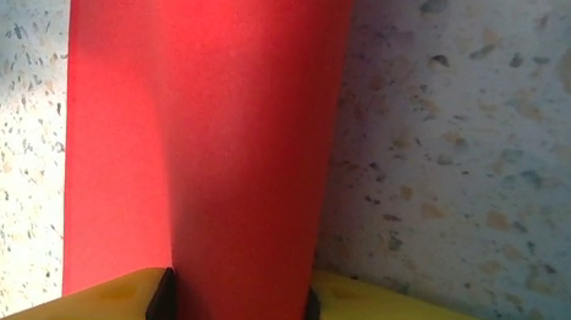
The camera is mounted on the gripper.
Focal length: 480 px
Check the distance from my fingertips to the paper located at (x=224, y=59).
about 48 millimeters
